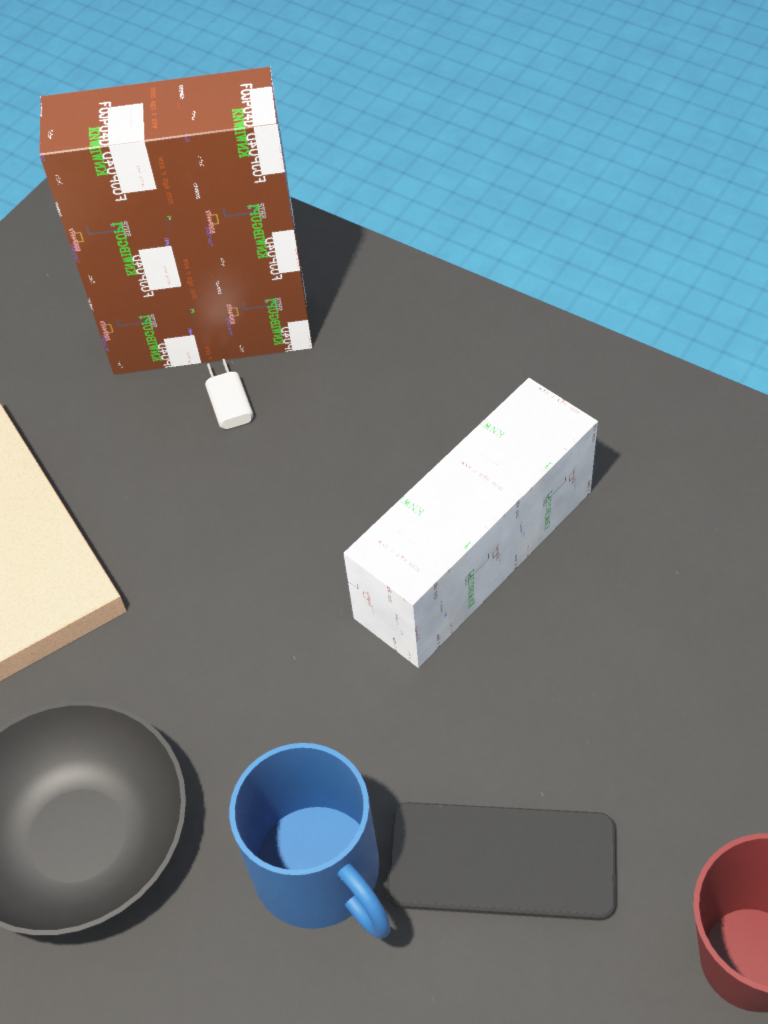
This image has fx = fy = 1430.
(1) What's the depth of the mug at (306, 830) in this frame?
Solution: Roughly 91.5 cm
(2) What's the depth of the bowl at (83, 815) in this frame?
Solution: Roughly 93.0 cm
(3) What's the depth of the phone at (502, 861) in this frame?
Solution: Roughly 89.1 cm
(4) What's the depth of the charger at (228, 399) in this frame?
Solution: Roughly 110.3 cm
